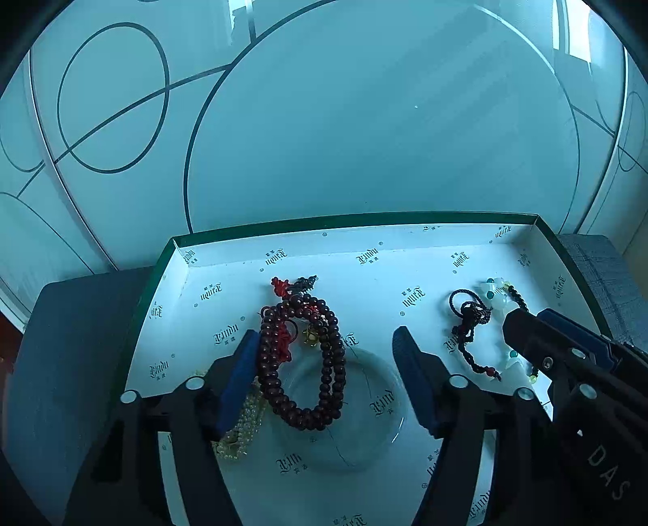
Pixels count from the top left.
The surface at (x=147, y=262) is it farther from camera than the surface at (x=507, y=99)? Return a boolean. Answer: true
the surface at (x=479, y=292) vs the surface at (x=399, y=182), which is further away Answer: the surface at (x=399, y=182)
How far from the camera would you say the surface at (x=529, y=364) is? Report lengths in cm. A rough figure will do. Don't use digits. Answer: twelve centimetres
